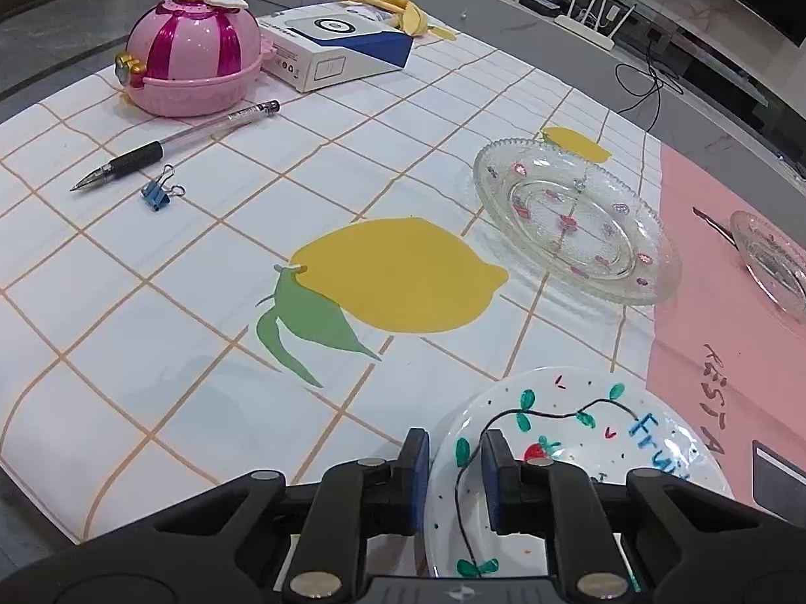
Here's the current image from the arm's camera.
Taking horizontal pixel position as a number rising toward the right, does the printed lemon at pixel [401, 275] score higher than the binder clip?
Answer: Yes
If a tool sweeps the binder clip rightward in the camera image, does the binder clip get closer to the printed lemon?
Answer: Yes
